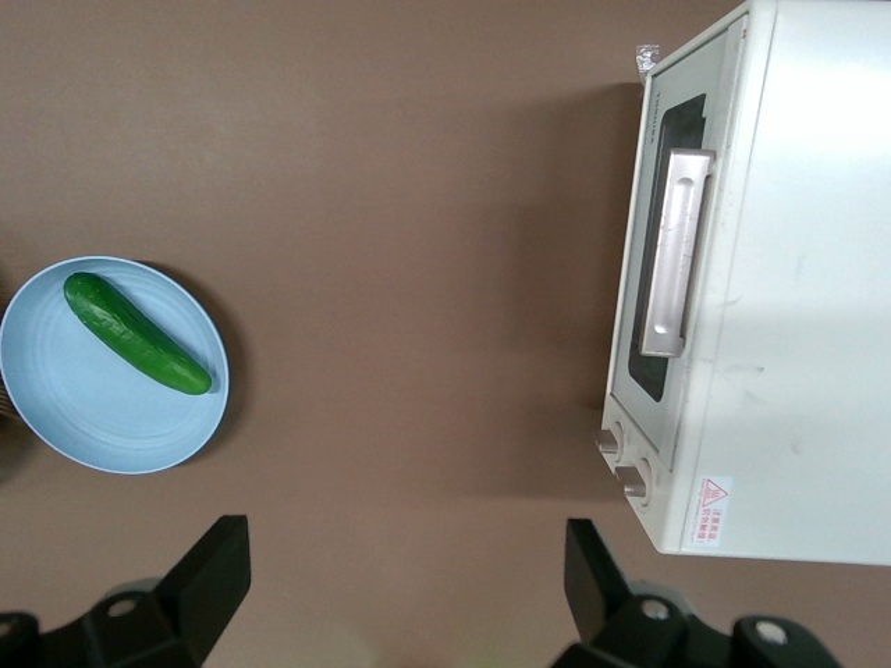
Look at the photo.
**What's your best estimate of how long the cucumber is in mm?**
158 mm

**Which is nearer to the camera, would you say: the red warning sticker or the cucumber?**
The red warning sticker

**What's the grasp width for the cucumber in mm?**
41 mm

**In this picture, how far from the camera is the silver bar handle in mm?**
329 mm

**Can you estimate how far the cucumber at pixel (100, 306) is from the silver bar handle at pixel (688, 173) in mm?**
507 mm

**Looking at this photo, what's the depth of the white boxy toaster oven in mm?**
353 mm

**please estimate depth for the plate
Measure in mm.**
553 mm

